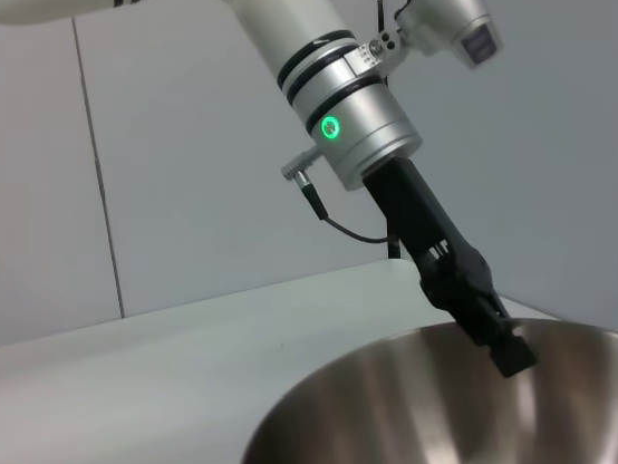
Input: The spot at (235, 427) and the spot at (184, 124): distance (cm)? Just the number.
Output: 42.5
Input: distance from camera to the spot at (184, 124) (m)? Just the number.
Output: 0.859
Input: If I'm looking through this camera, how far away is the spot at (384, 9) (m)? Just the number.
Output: 0.941
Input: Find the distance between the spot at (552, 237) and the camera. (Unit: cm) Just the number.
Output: 73.1
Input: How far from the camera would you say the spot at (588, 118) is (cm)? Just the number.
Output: 65.7
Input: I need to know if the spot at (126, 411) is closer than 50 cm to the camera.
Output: no
